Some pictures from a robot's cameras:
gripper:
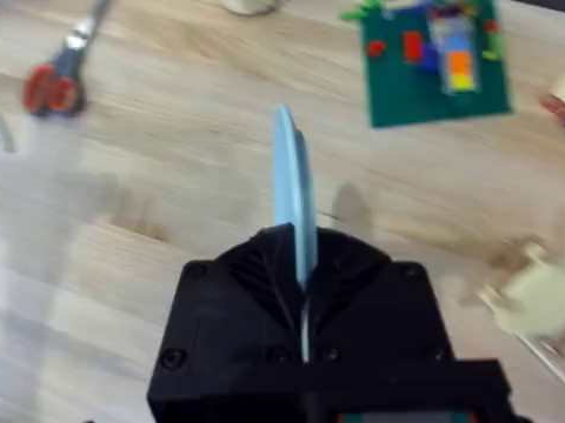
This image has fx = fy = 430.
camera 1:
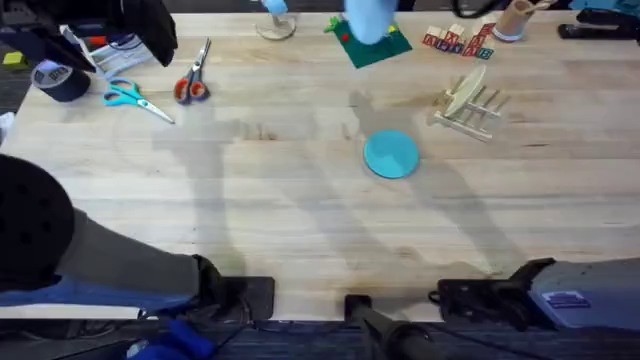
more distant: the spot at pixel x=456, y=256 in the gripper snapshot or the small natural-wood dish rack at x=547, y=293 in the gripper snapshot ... The spot at pixel x=456, y=256 in the gripper snapshot
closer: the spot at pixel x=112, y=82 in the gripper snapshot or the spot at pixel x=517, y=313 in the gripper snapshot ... The spot at pixel x=517, y=313 in the gripper snapshot
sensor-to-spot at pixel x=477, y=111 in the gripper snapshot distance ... 48.7 cm
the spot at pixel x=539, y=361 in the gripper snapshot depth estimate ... 44.5 cm
